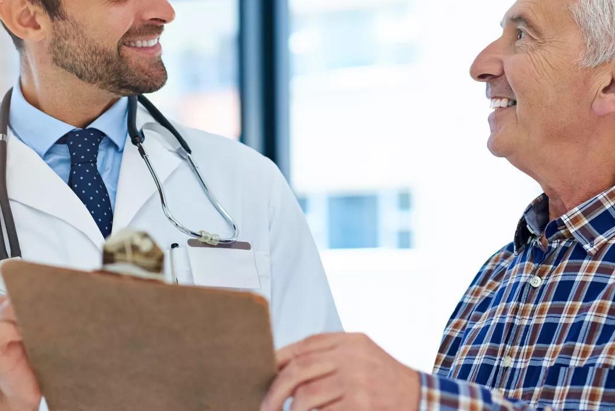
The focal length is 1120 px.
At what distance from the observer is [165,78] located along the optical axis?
1.72 metres

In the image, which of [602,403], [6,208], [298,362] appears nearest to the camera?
[298,362]

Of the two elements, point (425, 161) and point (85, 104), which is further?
point (425, 161)

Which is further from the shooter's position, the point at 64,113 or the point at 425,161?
the point at 425,161

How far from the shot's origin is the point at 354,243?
10.8 feet

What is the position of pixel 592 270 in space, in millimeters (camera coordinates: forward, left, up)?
(1336, -341, -78)

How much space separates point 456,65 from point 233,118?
71 cm

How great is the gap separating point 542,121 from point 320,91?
197 cm

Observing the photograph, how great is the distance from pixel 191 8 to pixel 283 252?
193cm

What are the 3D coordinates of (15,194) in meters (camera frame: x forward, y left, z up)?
(1.64, 0.42, 0.02)

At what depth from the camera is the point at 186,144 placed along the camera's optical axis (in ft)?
5.78

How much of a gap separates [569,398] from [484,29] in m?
2.01

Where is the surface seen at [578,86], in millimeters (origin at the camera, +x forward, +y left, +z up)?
(1408, -342, 151)

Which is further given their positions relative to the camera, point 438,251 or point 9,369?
point 438,251

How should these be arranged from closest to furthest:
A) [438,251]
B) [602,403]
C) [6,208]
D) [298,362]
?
1. [298,362]
2. [602,403]
3. [6,208]
4. [438,251]

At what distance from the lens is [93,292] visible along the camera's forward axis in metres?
1.01

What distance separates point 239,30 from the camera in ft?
11.1

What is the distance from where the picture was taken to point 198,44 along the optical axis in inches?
138

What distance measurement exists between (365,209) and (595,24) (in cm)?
191

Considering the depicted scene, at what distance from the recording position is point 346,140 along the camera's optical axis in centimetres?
333

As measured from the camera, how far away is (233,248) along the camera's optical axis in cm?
165

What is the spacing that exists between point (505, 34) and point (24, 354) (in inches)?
29.6

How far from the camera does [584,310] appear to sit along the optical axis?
4.28 ft
